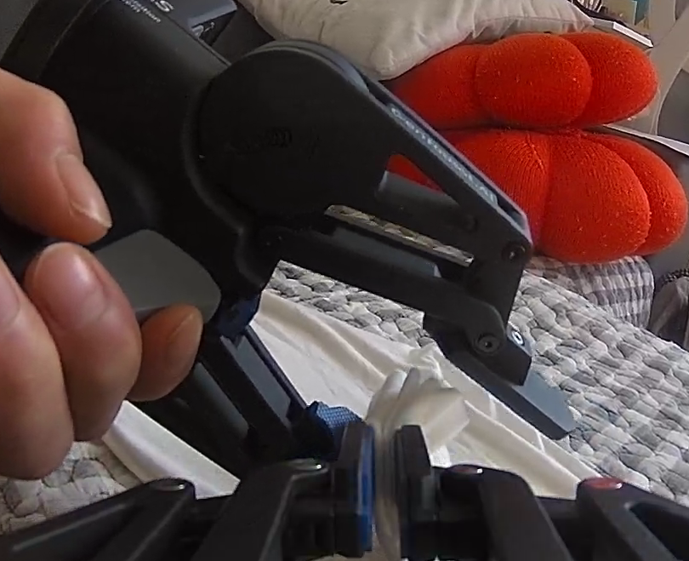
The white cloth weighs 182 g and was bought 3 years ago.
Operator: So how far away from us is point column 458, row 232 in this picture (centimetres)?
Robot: 15.3
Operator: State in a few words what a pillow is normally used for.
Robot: Resting the head on
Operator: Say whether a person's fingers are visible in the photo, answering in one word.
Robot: Yes
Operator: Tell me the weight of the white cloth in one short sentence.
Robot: The white cloth weighs 182 g.
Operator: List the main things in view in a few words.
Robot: Hand, black grippers, white cloth, red plush object, pillow, quilted cover
